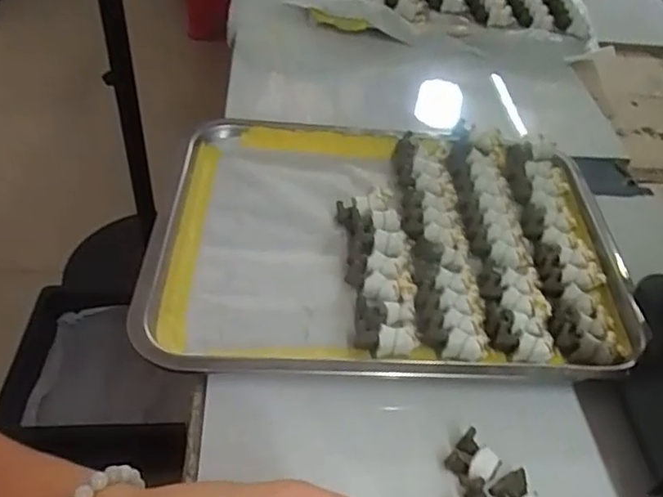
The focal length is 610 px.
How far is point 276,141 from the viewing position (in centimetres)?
54.5

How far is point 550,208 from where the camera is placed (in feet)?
1.584

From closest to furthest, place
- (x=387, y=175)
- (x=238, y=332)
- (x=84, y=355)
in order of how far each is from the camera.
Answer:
(x=238, y=332) < (x=387, y=175) < (x=84, y=355)

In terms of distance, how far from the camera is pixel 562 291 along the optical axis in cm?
42.7

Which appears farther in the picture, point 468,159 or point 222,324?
point 468,159

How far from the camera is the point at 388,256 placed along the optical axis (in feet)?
1.433

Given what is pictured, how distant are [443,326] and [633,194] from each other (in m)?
0.288

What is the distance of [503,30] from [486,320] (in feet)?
1.509

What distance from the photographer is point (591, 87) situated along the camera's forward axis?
2.335 ft

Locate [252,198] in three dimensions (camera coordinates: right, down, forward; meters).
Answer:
(-0.062, -0.040, 0.490)

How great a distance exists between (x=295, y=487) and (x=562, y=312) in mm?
237

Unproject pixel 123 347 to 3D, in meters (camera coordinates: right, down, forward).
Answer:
(-0.415, 0.199, 1.256)

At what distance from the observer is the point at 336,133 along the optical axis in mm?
557

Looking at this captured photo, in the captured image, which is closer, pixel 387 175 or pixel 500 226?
pixel 500 226

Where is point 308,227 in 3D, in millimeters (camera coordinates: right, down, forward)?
(-17, -16, 471)

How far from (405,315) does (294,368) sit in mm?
84

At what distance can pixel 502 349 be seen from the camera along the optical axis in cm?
39.6

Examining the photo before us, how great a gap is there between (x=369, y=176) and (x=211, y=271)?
0.551 feet

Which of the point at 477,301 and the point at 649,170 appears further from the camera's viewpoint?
the point at 649,170

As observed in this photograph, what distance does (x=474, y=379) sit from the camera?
14.80 inches

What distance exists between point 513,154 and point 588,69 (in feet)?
0.881

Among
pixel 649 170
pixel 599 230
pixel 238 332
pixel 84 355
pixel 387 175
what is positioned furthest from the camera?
pixel 84 355

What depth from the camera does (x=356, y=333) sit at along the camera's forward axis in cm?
39.8
